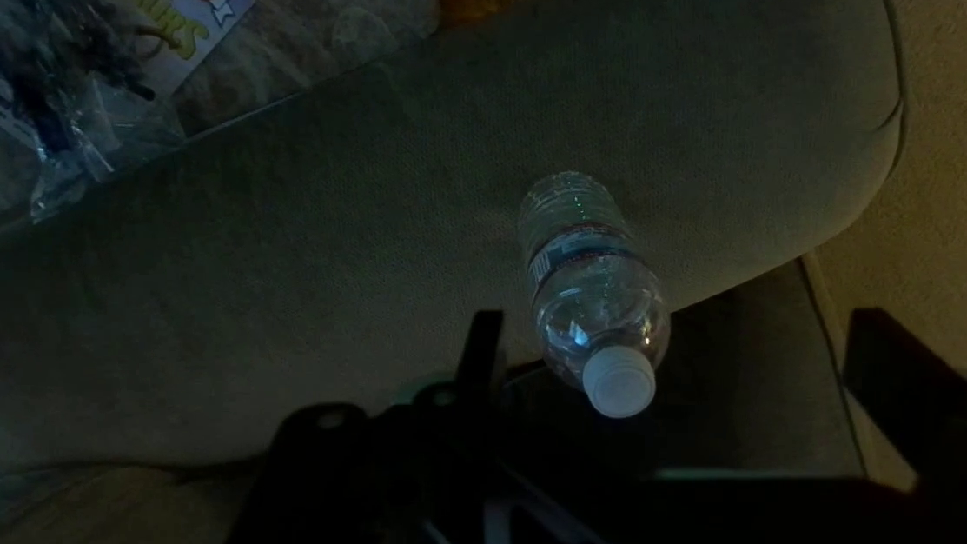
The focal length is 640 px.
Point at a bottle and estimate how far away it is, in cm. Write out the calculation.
Location: (600, 311)
Endpoints: (531, 313), (656, 277)
Span in the image = sqrt((656 - 531)^2 + (313 - 277)^2) = 130 px
Actual span: about 6.0 cm
Distance = focal length * actual span / span in the image = 640 * 6.0 / 130 = 29.5 cm
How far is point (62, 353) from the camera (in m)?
0.454
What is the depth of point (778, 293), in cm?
77.3
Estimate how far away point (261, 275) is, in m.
0.443
